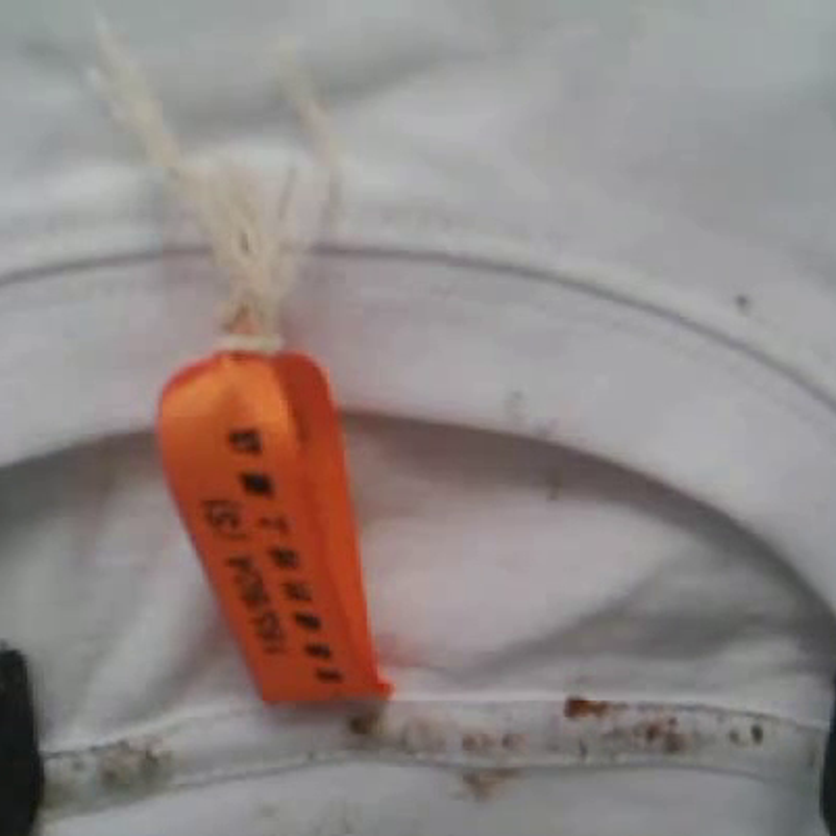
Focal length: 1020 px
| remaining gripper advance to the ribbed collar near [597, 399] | 13 millimetres |
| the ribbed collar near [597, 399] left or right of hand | right |
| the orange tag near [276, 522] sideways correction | 16 millimetres left |
